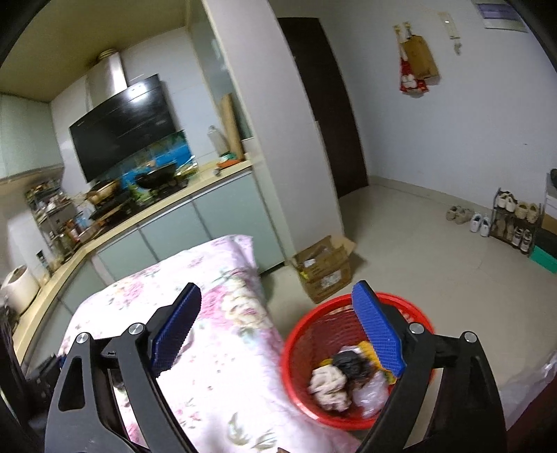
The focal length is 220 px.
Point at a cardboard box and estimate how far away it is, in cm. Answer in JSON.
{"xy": [324, 271], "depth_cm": 105.5}
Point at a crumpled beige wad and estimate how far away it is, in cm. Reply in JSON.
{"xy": [327, 383], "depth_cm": 23.7}
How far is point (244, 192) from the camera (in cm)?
120.7
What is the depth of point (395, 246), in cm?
126.9
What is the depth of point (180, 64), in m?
1.193
